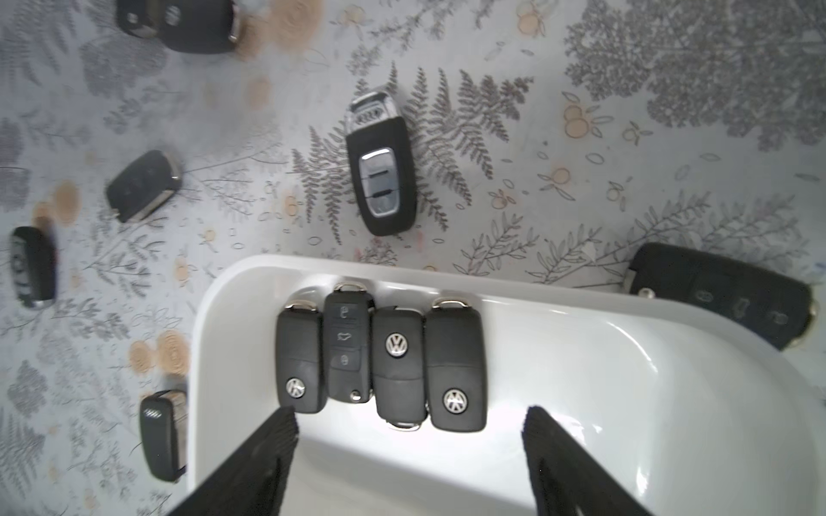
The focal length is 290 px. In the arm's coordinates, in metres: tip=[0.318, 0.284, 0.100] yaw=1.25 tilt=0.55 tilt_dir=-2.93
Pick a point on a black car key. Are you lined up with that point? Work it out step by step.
Black car key: at (454, 342)
Spot straight below the gripper: (446, 358)
Gap right in the image ≈ 0.004 m
Gap up in the image ≈ 0.009 m
Image right, in the arm's axes = (cos(yaw), sin(yaw)) = (cos(1.25), sin(1.25)) = (0.315, 0.949)
Image up, in the arm's axes = (-sin(yaw), cos(yaw)) = (-0.949, 0.315)
Move = gap right × image right + gap up × image up = 0.004 × (0.315, 0.949) + 0.009 × (-0.949, 0.315) = (-0.007, 0.007) m
Target = tip + move = (0.318, 0.284) + (-0.007, 0.007) = (0.311, 0.291) m
Length of the move = √((-0.007)² + 0.007²) = 0.010 m
Lined up (within 0.02 m)? 0.010 < 0.02, so yes
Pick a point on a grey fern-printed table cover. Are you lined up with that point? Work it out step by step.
Grey fern-printed table cover: at (606, 126)
Spot straight below the gripper: (446, 358)
Gap right in the image ≈ 0.079 m
Gap up in the image ≈ 0.116 m
Image right, in the arm's axes = (cos(yaw), sin(yaw)) = (cos(1.25), sin(1.25)) = (0.315, 0.949)
Image up, in the arm's axes = (-sin(yaw), cos(yaw)) = (-0.949, 0.315)
Move = gap right × image right + gap up × image up = 0.079 × (0.315, 0.949) + 0.116 × (-0.949, 0.315) = (-0.085, 0.112) m
Target = tip + move = (0.318, 0.284) + (-0.085, 0.112) = (0.233, 0.396) m
Length of the move = √((-0.085)² + 0.112²) = 0.141 m
Lined up (within 0.02 m)? 0.141 ≥ 0.02, so no
